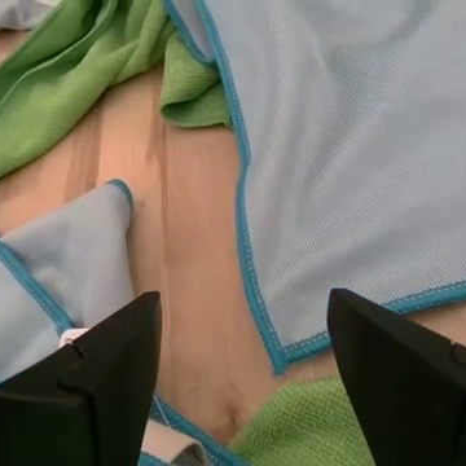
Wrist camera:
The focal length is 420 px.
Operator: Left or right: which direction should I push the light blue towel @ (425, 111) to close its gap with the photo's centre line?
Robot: left
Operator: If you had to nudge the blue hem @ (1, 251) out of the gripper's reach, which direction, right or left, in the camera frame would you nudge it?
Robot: left
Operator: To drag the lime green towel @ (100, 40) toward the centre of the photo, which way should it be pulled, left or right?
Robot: right
